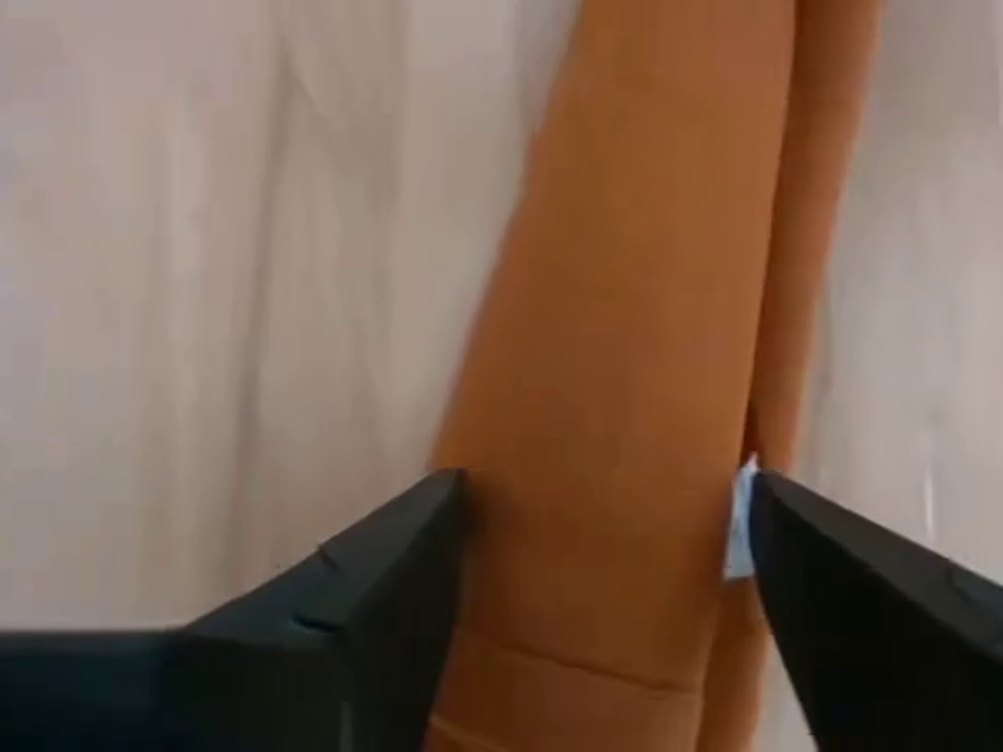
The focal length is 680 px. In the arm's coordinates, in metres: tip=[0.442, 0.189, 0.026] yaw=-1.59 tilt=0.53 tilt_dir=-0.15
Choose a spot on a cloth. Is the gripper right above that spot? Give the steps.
Cloth: pixel (642, 341)
Where the gripper would land: (604, 492)
Gap right in the image: about 0.007 m
Gap up in the image: about 0.027 m
Image right, in the arm's axes = (cos(yaw), sin(yaw)) = (cos(-1.59), sin(-1.59)) = (-0.019, -1.000)
Image up, in the arm's axes = (-sin(yaw), cos(yaw)) = (1.000, -0.019)
Move = gap right * image right + gap up * image up = 0.007 * (-0.019, -1.000) + 0.027 * (1.000, -0.019) = (0.027, -0.008) m
New position = tip + move = (0.442, 0.189) + (0.027, -0.008) = (0.469, 0.181) m
Length of the move = sqrt(0.027^2 + (-0.008)^2) = 0.028 m
Lined up (within 0.02 m)? 0.028 >= 0.02, so no
